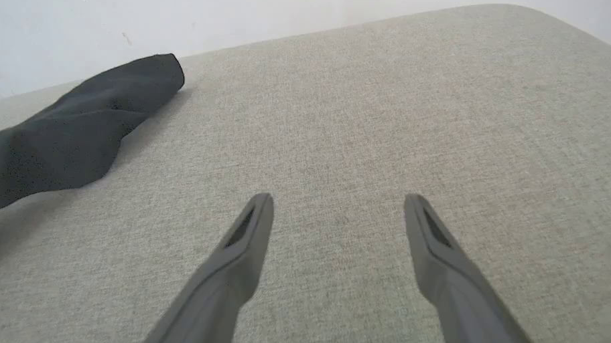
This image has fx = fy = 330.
[request] please estimate depth for point (440, 187)
In inches, please. A rough figure will do.
[reply] about 7 inches
[request] How far is point (484, 48) from me, looking through this camera, in inches? A rough figure will do.
[reply] about 11 inches
[request] The dark roll at (48, 129) is it farther from camera than point (589, 141)? Return a boolean.
[reply] true
[request] dist point (484, 48) to the dark roll at (48, 129), in inches? A rough figure will do.
[reply] about 13 inches
[request] Now determine: point (337, 11) or point (598, 92), which is farther from the camera?
[reply] point (337, 11)
[request] how far away is point (586, 338) from the camera in this shot
In inches, please. A rough figure will do.
[reply] about 4 inches
[request] What's the 3D distance point (586, 338) to point (440, 187), in inches? A rough figure will do.
[reply] about 3 inches
